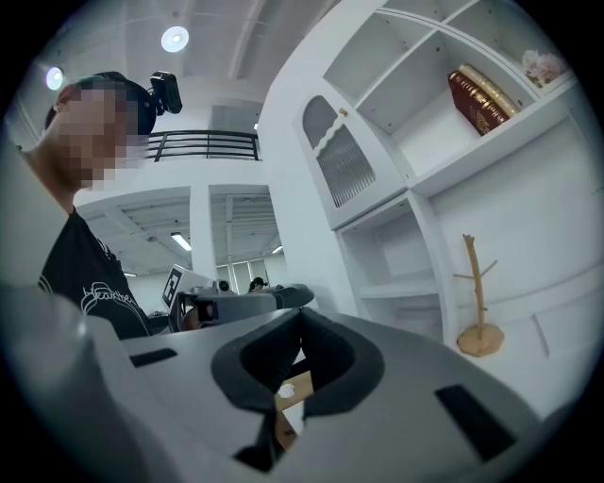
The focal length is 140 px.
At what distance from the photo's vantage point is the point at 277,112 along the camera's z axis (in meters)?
1.36

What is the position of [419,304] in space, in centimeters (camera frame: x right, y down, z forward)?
(48.4, 26.7, 45.7)

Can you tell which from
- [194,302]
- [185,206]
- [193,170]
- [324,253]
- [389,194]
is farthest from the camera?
[185,206]

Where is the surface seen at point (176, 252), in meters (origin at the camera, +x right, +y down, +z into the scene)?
(-3.771, 0.398, 3.515)

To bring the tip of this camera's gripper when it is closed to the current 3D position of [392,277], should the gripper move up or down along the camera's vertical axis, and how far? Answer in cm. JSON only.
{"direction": "down", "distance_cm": 11.5}

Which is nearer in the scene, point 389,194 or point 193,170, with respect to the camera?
point 389,194

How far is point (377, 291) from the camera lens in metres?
0.43

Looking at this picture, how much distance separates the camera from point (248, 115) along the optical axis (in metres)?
2.67

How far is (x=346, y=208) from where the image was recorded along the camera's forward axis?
444 mm

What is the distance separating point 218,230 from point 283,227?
2182mm

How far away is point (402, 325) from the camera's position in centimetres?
51.2

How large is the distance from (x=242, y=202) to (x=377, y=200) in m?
2.42

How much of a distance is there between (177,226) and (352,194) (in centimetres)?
340.1

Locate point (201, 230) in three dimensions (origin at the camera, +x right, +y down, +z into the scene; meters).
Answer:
(-1.017, -0.088, 1.281)

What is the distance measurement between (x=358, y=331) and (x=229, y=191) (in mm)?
2009

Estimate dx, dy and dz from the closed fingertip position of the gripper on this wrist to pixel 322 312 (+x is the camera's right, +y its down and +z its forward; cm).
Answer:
(2.2, -0.1, -1.2)

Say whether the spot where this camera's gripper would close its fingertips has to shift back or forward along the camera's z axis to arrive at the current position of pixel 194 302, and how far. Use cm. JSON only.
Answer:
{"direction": "forward", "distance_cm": 3.4}

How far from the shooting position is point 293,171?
1228 mm

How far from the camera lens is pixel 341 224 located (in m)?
0.48

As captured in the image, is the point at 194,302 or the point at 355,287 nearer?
the point at 194,302

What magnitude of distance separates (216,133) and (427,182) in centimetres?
298.5

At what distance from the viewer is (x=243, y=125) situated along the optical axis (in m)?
2.88

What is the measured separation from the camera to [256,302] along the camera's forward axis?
13.5 cm

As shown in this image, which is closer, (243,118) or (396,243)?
(396,243)

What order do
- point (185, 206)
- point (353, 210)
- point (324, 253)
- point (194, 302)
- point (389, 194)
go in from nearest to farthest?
1. point (194, 302)
2. point (389, 194)
3. point (353, 210)
4. point (324, 253)
5. point (185, 206)

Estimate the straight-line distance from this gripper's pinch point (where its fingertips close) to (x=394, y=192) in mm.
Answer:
350

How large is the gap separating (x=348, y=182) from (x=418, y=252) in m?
0.37
